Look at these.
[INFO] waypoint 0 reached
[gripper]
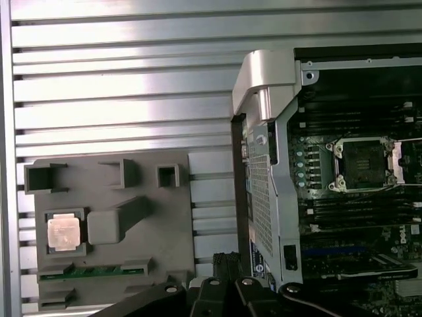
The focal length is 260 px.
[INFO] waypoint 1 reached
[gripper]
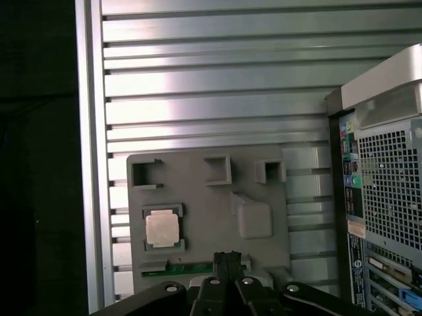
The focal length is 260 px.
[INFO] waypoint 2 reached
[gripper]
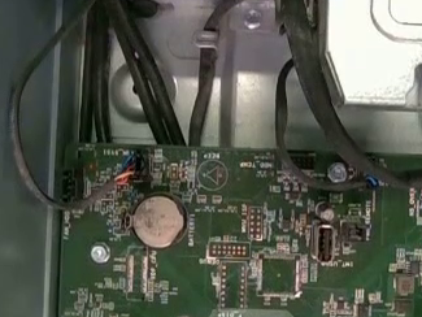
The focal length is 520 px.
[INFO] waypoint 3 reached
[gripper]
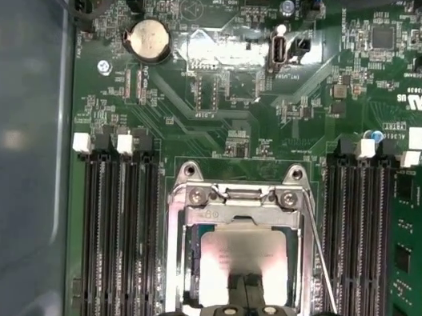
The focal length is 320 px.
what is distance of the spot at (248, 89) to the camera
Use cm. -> 16.7 centimeters
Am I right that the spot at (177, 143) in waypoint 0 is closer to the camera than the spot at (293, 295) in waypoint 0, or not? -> nope
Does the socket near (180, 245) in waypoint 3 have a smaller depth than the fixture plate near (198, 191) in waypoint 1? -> yep
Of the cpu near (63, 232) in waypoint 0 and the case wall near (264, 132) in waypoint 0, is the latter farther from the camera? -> nope
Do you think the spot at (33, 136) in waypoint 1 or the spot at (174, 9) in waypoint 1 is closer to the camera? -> the spot at (174, 9) in waypoint 1
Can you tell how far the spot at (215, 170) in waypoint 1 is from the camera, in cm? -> 36.3 centimeters
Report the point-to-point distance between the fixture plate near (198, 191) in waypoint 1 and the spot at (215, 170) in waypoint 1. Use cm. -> 3.8 centimeters
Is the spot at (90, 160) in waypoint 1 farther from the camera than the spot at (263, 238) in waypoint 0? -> yep
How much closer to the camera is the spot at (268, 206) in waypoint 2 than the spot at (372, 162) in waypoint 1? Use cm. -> 8.5 centimeters
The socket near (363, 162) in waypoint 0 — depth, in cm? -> 36.0 centimeters
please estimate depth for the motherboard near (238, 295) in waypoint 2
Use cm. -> 21.0 centimeters
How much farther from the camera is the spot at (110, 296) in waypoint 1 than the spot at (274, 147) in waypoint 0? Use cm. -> 13.6 centimeters
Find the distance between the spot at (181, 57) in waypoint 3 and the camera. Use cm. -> 16.8 centimeters
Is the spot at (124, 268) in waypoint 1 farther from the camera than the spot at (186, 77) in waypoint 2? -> yep
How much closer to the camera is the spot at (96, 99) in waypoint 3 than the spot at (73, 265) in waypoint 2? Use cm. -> 4.6 centimeters
